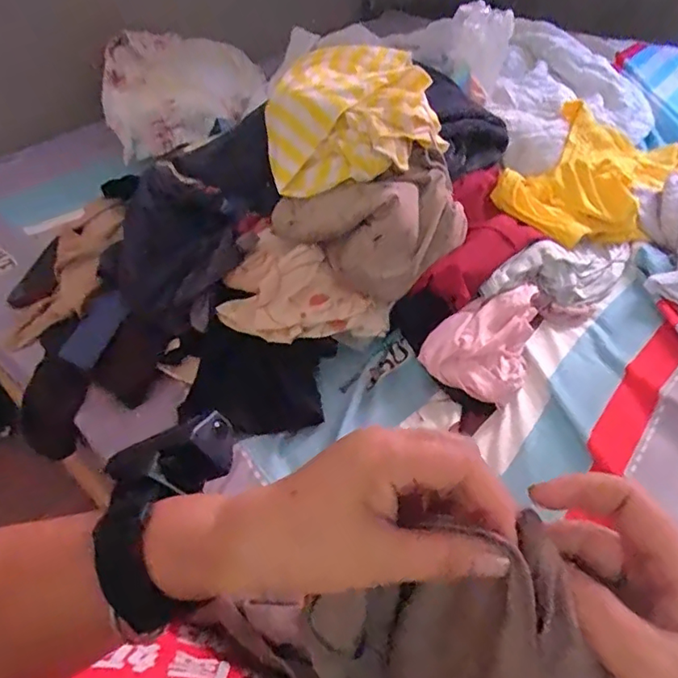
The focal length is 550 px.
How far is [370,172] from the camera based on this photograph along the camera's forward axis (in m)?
0.547

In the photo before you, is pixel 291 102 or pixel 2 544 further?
pixel 291 102

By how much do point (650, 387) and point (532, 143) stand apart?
38.1 cm

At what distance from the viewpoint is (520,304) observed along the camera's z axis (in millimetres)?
543

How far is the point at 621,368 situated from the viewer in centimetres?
53.8

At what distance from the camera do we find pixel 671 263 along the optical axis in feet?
1.982

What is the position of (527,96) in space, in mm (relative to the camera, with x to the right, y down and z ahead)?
(273, -352, 781)

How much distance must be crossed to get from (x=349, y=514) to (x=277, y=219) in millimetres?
401

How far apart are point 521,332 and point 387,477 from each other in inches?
14.18

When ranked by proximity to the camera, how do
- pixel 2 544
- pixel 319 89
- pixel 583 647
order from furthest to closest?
pixel 319 89 > pixel 2 544 > pixel 583 647

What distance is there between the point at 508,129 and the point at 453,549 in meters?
0.656

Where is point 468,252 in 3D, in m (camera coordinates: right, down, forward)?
(0.135, -0.091, 0.567)

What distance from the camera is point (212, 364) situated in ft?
1.960

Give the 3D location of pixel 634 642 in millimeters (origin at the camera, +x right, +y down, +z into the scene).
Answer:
(103, 105, 190)

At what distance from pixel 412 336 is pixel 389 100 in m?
0.247

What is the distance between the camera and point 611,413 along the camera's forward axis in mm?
497

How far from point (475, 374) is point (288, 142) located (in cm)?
30.2

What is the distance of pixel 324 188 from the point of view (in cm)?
55.6

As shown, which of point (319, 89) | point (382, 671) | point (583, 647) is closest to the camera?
point (583, 647)

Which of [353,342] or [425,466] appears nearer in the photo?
[425,466]

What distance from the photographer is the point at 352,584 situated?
0.229m

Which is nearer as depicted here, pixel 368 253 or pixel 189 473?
pixel 189 473

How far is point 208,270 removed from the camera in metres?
0.594
